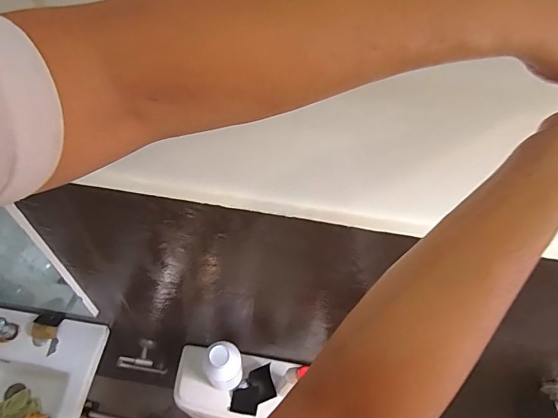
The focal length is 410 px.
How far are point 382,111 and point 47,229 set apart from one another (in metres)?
0.566

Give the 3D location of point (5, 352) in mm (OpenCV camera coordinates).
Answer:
(-692, 363, 997)

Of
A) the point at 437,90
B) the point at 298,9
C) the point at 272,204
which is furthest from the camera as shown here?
the point at 272,204

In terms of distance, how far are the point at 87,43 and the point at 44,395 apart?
48.62 inches

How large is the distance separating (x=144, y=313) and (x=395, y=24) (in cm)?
105.0

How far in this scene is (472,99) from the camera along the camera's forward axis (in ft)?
1.330

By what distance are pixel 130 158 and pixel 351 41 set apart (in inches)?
15.87

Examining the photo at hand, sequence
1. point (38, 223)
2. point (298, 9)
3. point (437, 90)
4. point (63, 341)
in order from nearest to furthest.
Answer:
point (298, 9) < point (437, 90) < point (38, 223) < point (63, 341)

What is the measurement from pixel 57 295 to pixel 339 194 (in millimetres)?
913

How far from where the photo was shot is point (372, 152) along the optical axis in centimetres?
47.7

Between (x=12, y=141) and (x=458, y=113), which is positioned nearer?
(x=12, y=141)

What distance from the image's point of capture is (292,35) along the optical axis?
7.50 inches

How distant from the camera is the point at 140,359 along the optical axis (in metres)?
1.125

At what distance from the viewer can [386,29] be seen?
201 mm

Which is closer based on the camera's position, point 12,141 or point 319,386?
point 12,141

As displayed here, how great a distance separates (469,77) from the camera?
39.2cm

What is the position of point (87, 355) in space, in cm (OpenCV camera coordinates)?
(-49.6, 37.9, 102.8)

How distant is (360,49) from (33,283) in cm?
113.3

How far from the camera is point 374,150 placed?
47.4 centimetres

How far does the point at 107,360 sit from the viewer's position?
1.672 metres

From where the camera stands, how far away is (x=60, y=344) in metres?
1.024

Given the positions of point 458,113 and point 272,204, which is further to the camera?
point 272,204

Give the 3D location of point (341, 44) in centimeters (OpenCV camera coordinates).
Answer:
(2.9, -7.7, 19.6)
